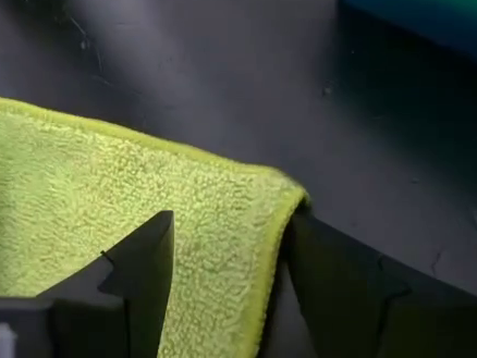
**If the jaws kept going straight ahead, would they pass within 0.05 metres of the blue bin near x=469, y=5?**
no

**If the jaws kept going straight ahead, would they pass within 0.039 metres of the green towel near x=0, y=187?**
no

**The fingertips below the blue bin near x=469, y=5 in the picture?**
yes

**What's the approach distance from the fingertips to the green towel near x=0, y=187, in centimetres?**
3.7 centimetres

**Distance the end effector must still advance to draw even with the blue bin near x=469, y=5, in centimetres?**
0.8 centimetres

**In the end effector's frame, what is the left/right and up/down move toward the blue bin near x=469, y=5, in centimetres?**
right by 6.4 centimetres / up by 6.3 centimetres

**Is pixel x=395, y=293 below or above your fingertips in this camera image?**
below

